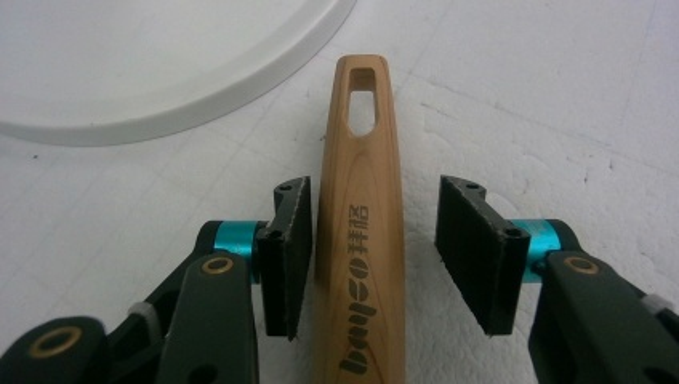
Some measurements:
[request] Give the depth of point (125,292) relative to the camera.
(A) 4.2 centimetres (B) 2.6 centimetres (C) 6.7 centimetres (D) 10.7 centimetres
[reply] (D) 10.7 centimetres
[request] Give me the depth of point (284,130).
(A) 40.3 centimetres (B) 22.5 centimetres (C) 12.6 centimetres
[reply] (C) 12.6 centimetres
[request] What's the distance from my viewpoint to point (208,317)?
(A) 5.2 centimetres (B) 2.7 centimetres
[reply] (A) 5.2 centimetres
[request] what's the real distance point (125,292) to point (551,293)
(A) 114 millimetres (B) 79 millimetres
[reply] (A) 114 millimetres
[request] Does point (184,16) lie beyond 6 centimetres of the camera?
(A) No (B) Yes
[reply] (B) Yes
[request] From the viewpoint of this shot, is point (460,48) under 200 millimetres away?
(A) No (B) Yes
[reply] (B) Yes
